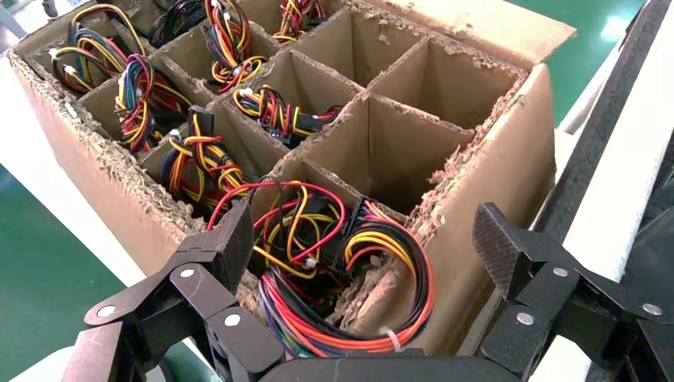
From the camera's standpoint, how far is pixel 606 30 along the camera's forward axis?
1.61 metres
